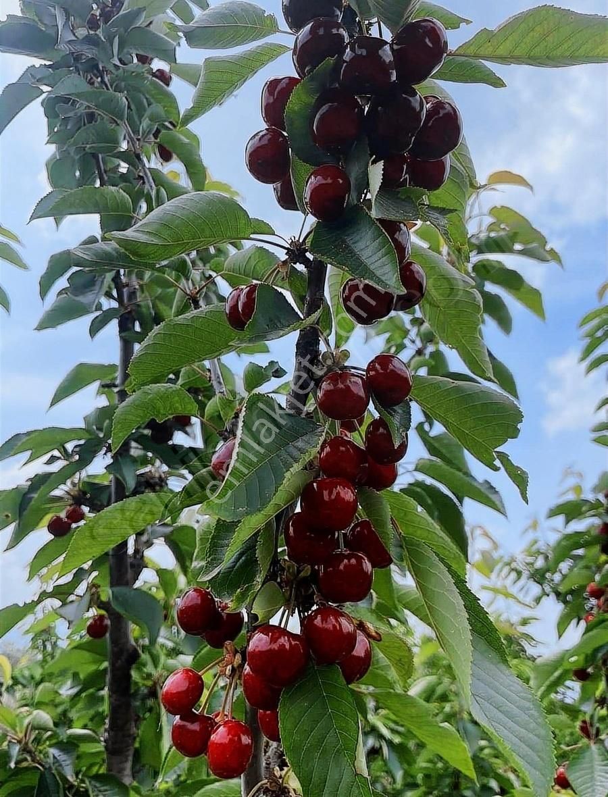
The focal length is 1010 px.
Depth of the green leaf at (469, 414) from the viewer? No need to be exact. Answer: about 40 cm
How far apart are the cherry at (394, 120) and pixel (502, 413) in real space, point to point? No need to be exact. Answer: about 12 cm
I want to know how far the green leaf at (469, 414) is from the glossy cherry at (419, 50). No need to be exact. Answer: about 14 cm
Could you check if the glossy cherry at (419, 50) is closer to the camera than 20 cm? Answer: nope
